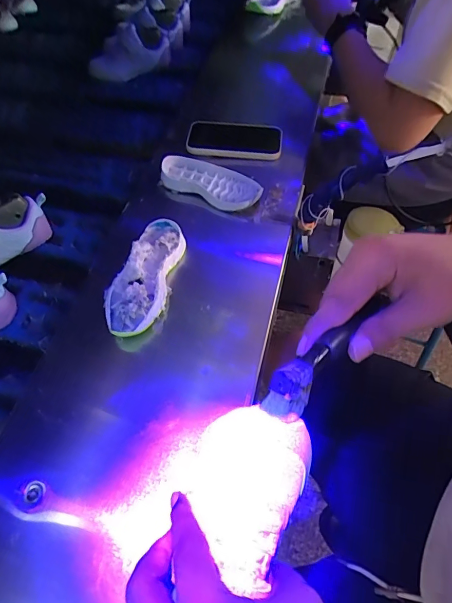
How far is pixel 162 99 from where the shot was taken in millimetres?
924

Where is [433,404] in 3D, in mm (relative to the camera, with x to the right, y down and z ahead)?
(285, 142, 562)

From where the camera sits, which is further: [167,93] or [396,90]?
[167,93]

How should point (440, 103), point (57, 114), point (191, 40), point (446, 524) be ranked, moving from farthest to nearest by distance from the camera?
point (191, 40) → point (57, 114) → point (440, 103) → point (446, 524)

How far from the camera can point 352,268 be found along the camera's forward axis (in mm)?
279

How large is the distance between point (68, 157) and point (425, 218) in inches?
27.71

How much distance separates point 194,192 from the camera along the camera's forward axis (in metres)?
0.616

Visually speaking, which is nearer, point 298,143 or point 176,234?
point 176,234

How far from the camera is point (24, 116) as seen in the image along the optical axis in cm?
84.3

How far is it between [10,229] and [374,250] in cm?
50.9

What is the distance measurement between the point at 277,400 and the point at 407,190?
688 millimetres

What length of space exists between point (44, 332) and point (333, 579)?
18.34 inches

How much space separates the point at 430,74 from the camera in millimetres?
504

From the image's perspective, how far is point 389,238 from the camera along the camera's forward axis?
0.286 m

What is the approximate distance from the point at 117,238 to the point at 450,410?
543 mm

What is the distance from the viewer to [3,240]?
0.571 m

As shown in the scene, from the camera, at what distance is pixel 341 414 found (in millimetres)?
596

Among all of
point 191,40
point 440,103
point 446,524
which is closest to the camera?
point 446,524

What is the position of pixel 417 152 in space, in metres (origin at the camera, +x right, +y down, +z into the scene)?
(0.201, -0.156, 0.428)

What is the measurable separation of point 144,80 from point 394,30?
0.582m

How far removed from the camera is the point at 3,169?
2.451 ft

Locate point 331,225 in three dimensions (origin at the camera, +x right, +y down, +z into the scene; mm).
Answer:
(168, -121, 650)

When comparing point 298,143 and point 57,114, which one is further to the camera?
point 298,143
